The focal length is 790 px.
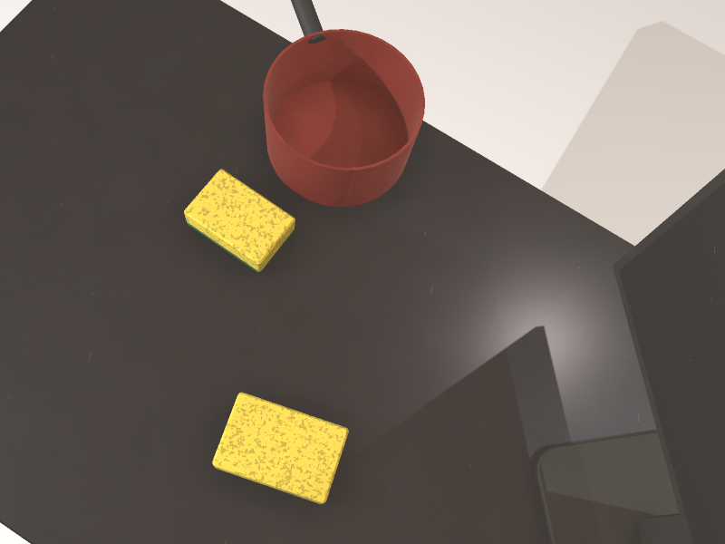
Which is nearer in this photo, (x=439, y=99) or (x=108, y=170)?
(x=108, y=170)

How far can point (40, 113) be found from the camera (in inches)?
34.83

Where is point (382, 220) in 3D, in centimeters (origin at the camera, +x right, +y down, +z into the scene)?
(2.3, -5.7, 88.3)

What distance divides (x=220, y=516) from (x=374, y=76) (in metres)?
0.508

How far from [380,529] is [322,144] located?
16.70 inches

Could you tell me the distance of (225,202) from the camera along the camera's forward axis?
83.6 centimetres

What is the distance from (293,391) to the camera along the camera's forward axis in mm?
808

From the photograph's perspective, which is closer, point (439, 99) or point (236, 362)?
point (236, 362)

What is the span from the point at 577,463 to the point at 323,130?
459mm

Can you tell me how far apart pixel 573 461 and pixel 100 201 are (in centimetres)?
57.2

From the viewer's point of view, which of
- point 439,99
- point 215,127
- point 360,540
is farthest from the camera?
point 439,99

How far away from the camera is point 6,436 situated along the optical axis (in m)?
0.765

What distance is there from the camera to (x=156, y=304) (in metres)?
0.824

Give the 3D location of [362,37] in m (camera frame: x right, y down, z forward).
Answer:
(0.000, -0.255, 0.855)

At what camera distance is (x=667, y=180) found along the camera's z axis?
179.0 cm

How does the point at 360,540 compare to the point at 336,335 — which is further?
the point at 336,335

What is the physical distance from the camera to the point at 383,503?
780 mm

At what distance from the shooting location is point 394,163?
2.701 feet

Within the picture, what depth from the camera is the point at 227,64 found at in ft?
3.053

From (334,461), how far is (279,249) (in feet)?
0.780

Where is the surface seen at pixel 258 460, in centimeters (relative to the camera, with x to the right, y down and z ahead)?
(-9.9, 17.9, 75.1)

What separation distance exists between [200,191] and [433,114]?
1041mm

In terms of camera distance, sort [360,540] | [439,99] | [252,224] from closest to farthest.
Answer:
[360,540] < [252,224] < [439,99]
